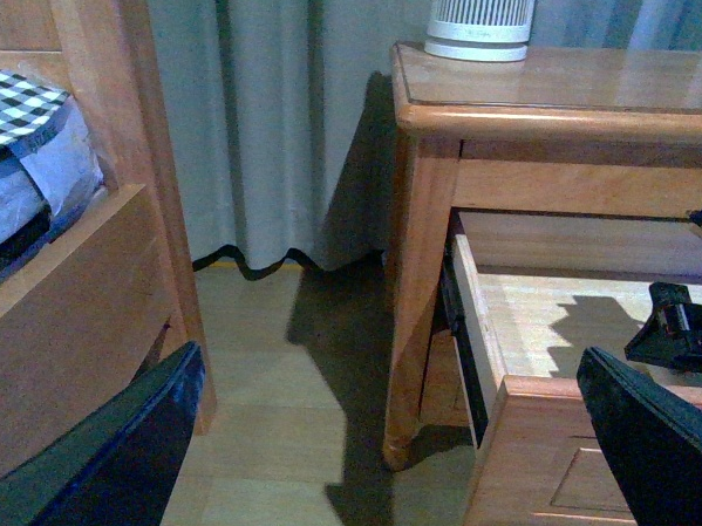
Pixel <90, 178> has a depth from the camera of 41.6 centimetres.
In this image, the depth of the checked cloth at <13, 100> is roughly 37.4 centimetres.
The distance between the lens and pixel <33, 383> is 30.0 centimetres.
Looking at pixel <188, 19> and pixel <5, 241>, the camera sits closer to pixel <5, 241>.
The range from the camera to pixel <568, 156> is 38.3 centimetres.
